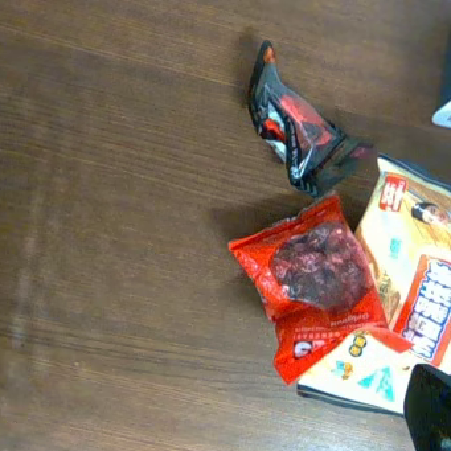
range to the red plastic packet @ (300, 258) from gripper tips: 10.8 inches
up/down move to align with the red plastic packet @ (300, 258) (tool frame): down: 3.9 inches
